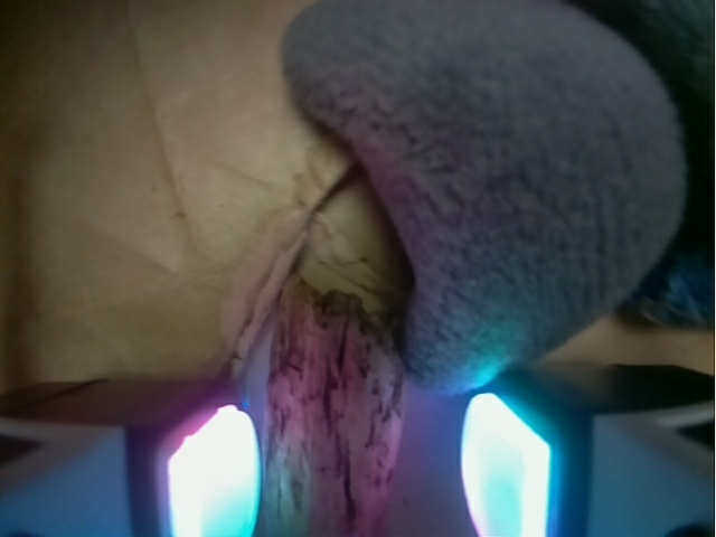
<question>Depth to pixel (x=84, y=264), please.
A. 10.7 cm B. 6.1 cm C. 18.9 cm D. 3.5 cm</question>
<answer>B</answer>
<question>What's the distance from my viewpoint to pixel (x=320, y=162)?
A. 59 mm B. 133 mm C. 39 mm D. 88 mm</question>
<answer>A</answer>
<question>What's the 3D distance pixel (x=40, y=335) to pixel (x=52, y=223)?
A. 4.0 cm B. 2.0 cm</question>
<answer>B</answer>
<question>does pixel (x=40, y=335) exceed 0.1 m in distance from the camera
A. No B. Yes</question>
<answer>A</answer>
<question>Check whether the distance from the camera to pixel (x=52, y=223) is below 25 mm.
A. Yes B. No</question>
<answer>B</answer>
